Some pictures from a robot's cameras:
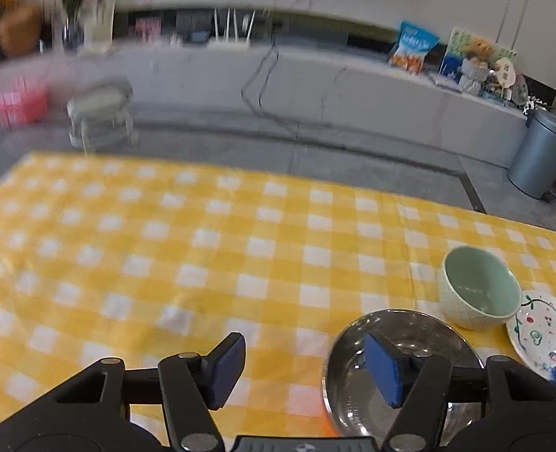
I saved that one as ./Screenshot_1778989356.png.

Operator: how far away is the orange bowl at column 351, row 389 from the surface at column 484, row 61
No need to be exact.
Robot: 73 inches
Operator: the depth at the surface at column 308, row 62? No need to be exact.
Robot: 58 inches
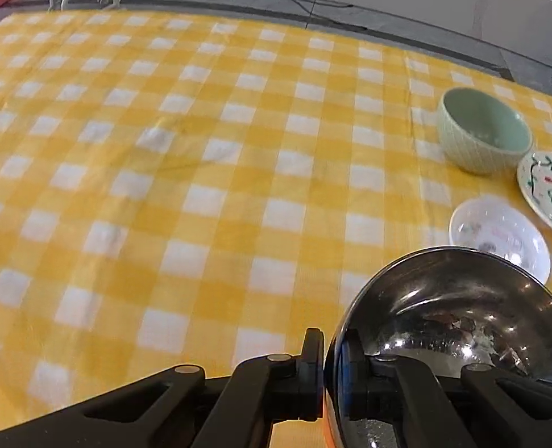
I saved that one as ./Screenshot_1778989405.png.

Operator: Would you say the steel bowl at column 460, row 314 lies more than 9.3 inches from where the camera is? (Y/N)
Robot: N
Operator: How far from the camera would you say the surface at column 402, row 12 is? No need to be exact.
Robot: 60 inches
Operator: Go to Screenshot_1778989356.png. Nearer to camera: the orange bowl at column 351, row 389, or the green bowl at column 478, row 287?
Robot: the orange bowl
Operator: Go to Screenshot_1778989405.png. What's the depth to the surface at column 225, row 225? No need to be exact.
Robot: 13 inches
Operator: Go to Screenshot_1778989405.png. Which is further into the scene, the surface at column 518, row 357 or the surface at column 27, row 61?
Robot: the surface at column 27, row 61
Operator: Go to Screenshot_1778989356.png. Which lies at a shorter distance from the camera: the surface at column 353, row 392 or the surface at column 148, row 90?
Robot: the surface at column 353, row 392
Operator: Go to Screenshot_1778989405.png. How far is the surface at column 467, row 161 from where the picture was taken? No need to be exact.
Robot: 14 inches
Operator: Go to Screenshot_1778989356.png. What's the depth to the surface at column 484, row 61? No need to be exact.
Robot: 57 inches
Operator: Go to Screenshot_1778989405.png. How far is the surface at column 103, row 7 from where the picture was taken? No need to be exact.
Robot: 50 inches
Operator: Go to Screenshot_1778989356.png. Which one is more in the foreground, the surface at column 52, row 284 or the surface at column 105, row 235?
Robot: the surface at column 52, row 284
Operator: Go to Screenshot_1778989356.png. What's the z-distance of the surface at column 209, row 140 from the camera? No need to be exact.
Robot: 56 inches
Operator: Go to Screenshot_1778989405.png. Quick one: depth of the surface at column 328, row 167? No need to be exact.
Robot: 14 inches
